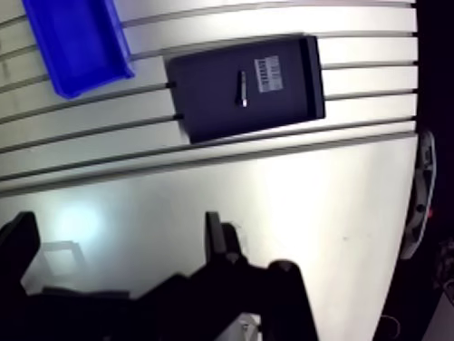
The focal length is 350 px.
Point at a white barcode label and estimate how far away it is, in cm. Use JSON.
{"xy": [268, 64], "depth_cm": 47.2}
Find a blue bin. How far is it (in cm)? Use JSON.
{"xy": [75, 25], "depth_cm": 44.8}
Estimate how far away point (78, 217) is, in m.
0.576
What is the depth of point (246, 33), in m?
0.459
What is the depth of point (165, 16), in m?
0.456
